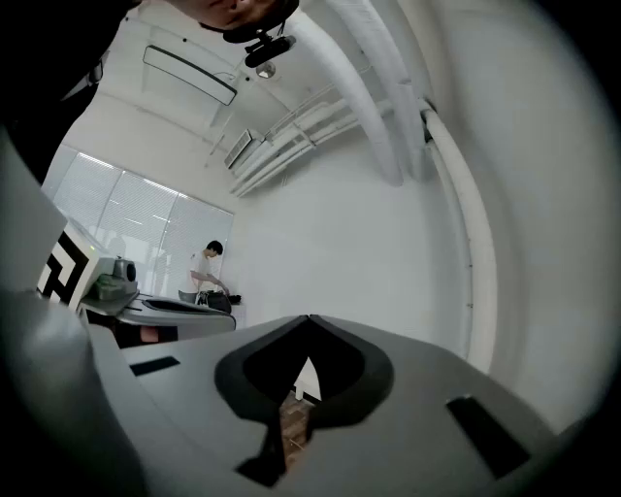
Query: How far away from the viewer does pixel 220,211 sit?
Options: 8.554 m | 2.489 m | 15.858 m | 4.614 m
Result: 2.489 m
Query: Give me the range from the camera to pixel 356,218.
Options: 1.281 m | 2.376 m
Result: 1.281 m
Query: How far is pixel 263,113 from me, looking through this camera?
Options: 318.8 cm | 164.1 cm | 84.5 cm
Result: 164.1 cm
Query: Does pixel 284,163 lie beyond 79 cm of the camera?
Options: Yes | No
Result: Yes
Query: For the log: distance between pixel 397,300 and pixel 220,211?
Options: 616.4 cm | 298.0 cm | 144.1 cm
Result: 298.0 cm
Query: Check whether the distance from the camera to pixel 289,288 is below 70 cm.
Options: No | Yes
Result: No
